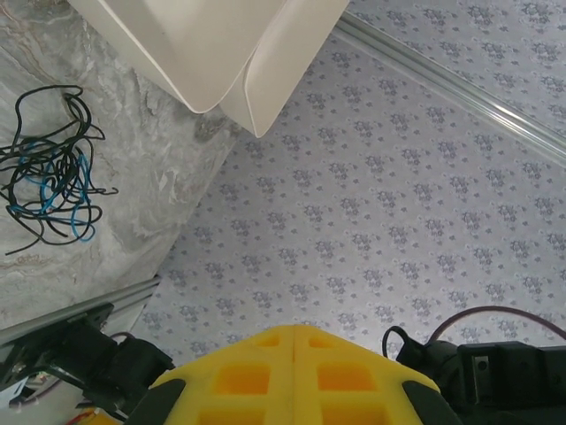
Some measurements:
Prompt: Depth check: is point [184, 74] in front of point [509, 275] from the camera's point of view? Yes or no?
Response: yes

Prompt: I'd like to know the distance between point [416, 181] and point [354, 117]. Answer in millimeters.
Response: 208 millimeters

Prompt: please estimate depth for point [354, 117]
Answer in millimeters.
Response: 818 millimeters

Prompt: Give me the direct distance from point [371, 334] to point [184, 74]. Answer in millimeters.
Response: 690 millimeters

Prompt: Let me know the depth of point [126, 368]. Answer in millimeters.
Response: 446 millimeters

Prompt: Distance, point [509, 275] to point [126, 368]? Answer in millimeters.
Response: 806 millimeters

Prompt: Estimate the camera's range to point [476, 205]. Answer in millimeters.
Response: 804 millimeters

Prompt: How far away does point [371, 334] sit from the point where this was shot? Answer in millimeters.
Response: 797 millimeters

